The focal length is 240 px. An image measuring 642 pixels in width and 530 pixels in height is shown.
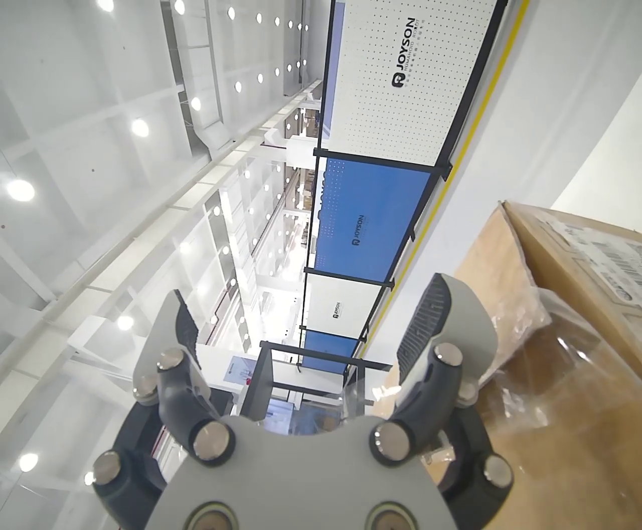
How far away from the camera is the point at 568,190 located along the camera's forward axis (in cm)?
26.8

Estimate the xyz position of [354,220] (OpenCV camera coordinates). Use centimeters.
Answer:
(46.9, -50.3, 247.2)

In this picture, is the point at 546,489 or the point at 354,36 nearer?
the point at 546,489

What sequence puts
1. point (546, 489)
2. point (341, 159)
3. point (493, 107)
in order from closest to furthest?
1. point (546, 489)
2. point (493, 107)
3. point (341, 159)

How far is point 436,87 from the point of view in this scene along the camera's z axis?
5.414 ft

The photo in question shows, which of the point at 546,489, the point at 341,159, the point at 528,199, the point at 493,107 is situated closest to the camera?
the point at 546,489

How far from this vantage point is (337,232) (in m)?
2.586

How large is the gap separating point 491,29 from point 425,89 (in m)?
0.512

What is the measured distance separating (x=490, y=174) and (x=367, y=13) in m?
1.314

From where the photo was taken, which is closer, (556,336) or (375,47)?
(556,336)

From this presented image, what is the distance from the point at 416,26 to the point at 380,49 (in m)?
0.255

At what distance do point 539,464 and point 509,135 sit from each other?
1.790 meters

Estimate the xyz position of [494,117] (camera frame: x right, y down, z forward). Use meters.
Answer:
(1.193, -0.984, 1.429)

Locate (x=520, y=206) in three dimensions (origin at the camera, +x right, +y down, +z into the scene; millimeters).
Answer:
(143, -44, 154)

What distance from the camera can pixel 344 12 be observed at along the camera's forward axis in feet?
4.761

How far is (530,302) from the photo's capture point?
0.341ft

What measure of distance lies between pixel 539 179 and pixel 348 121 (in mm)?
1397

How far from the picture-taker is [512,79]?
4.156ft

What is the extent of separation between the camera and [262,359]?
79.0 cm

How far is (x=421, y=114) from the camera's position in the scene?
179.2 centimetres

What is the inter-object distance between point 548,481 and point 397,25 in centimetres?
223.8

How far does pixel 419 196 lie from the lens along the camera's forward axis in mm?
2212
